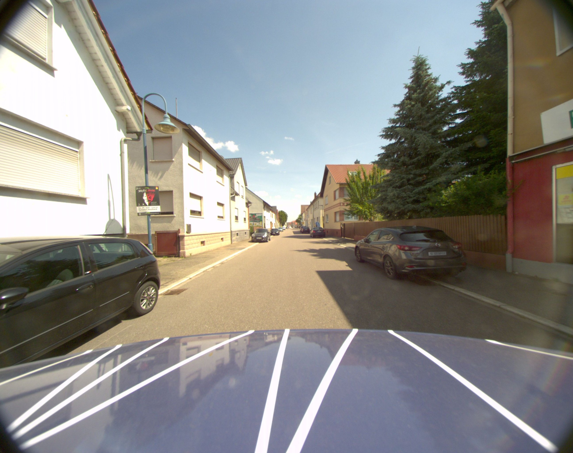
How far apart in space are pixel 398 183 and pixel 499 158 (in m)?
3.60

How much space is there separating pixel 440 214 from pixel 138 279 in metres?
10.1

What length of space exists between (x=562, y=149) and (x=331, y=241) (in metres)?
15.6

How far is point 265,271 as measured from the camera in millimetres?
7610

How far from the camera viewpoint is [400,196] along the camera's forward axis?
364 inches

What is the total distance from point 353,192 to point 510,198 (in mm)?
12668

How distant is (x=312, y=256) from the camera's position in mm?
10734

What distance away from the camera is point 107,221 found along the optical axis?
19.7 feet

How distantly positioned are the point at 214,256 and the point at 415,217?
35.0ft

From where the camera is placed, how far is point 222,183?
17.0 metres

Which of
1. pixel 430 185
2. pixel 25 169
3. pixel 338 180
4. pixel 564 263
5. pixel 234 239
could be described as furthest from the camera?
pixel 338 180

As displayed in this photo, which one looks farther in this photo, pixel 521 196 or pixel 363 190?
pixel 363 190

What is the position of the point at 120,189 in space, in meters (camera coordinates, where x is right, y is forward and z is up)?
(-5.32, 6.40, 1.23)

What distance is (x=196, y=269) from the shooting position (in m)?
8.13

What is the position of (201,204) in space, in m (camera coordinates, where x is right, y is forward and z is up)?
(-5.45, 12.73, 1.54)

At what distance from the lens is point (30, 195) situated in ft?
14.3

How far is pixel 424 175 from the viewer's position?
10202 millimetres

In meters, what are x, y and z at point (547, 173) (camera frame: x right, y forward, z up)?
(6.19, 4.80, 1.31)

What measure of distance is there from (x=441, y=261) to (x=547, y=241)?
256cm

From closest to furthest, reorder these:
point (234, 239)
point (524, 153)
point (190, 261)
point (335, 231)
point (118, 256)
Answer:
point (118, 256), point (524, 153), point (190, 261), point (234, 239), point (335, 231)

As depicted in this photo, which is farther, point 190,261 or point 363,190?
point 363,190

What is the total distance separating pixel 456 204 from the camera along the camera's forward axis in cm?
661

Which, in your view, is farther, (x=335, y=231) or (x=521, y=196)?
(x=335, y=231)
